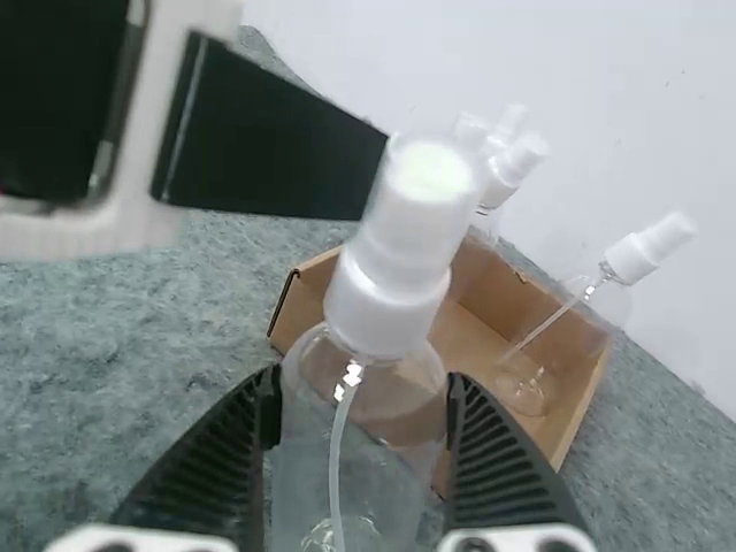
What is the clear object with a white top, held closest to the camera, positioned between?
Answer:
The gripper's black fingers
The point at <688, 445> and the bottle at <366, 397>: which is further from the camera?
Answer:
The point at <688, 445>
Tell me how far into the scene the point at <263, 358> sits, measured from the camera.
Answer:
0.279 metres
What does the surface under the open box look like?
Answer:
Mottled grey-green, like carpet
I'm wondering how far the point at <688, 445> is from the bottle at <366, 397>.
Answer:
0.346 metres
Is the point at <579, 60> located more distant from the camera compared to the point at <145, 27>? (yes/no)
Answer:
Yes
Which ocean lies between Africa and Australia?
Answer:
The Indian Ocean
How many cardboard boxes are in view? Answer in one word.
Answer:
One
